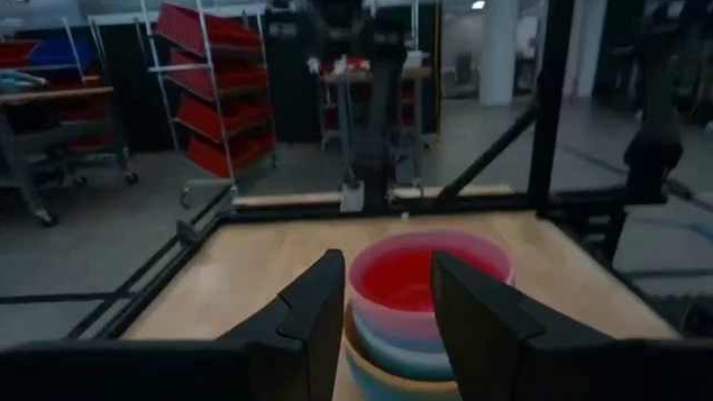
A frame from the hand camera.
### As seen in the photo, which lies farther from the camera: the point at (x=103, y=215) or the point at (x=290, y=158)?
The point at (x=290, y=158)

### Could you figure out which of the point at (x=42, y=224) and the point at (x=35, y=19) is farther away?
The point at (x=35, y=19)

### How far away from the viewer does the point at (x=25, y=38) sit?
3.73 metres

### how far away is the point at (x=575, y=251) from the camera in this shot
0.62 metres

